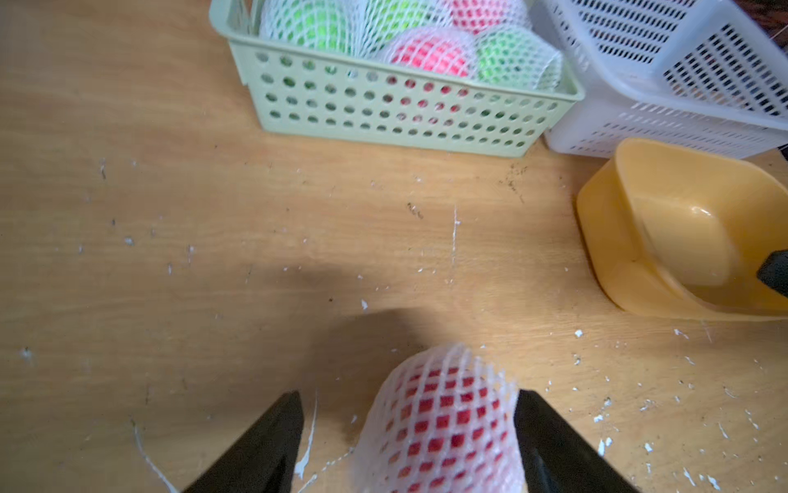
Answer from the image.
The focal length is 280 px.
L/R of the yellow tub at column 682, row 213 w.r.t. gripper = right
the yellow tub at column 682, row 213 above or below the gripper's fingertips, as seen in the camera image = above
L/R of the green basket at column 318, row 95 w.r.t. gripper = left
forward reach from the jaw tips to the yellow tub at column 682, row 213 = 10.2 inches
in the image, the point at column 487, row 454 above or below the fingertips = below
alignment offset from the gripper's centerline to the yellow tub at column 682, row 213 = right 13.5 inches / down 1.1 inches
